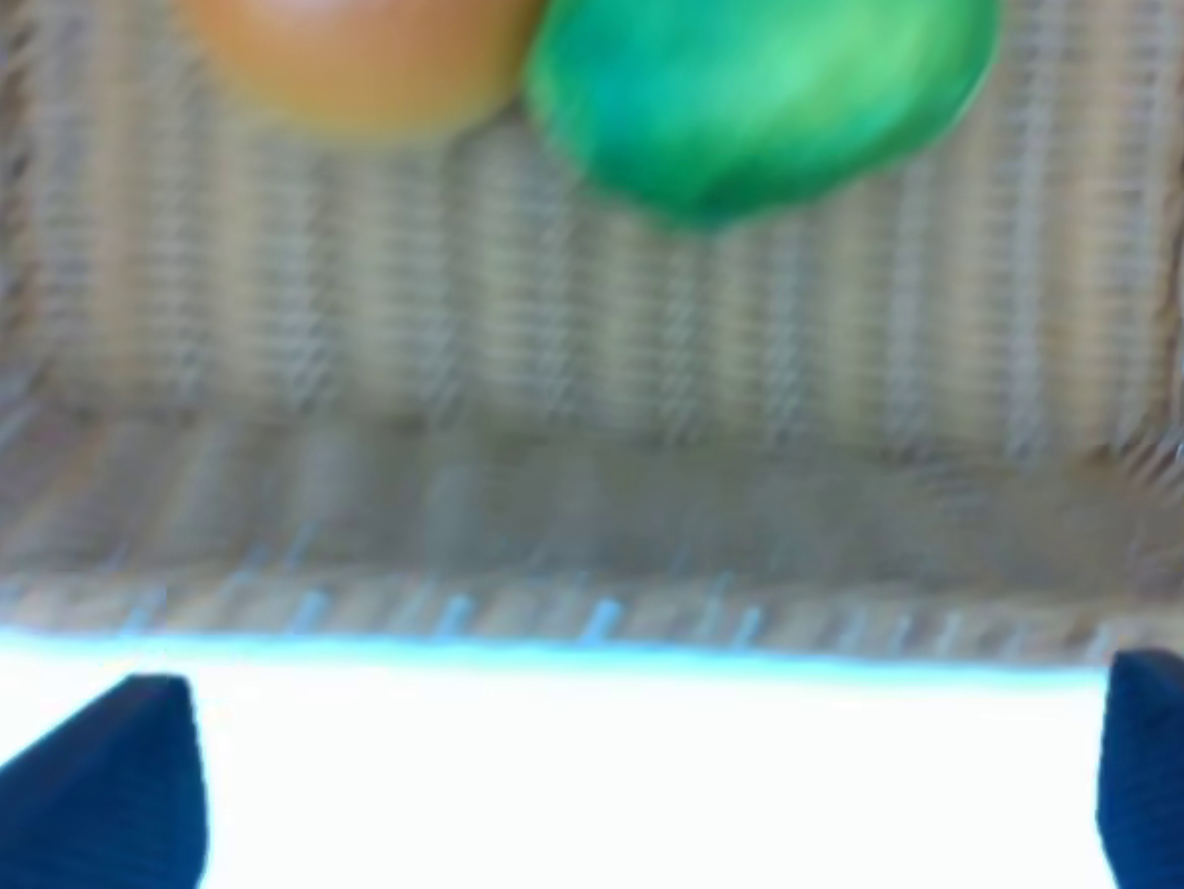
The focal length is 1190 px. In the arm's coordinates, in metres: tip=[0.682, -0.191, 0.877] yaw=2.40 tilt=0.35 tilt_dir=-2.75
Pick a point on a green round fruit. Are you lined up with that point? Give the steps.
Green round fruit: at (718, 76)
Where the gripper would land: (560, 570)
Offset right in the image: about 0.025 m
Offset up in the image: about 0.080 m
Image right, in the arm's axes = (cos(yaw), sin(yaw)) = (cos(2.40), sin(2.40)) = (-0.737, 0.675)
Image up, in the arm's axes = (-sin(yaw), cos(yaw)) = (-0.675, -0.737)
Move = offset right * image right + offset up * image up = 0.025 * (-0.737, 0.675) + 0.080 * (-0.675, -0.737) = (-0.072, -0.042) m
Target = tip + move = (0.682, -0.191) + (-0.072, -0.042) = (0.610, -0.233) m
Length of the move = sqrt((-0.072)^2 + (-0.042)^2) = 0.083 m
Lined up (within 0.02 m)? 0.083 >= 0.02, so no
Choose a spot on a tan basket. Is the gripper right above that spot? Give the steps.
Tan basket: at (308, 391)
Where the gripper would land: (560, 570)
Offset right in the image: about -0.046 m
Offset up in the image: about 0.027 m
Image right, in the arm's axes = (cos(yaw), sin(yaw)) = (cos(2.40), sin(2.40)) = (-0.737, 0.675)
Image up, in the arm's axes = (-sin(yaw), cos(yaw)) = (-0.675, -0.737)
Move = offset right * image right + offset up * image up = -0.046 * (-0.737, 0.675) + 0.027 * (-0.675, -0.737) = (0.016, -0.051) m
Target = tip + move = (0.682, -0.191) + (0.016, -0.051) = (0.698, -0.242) m
Length of the move = sqrt(0.016^2 + (-0.051)^2) = 0.053 m
Lined up (within 0.02 m)? 0.053 >= 0.02, so no
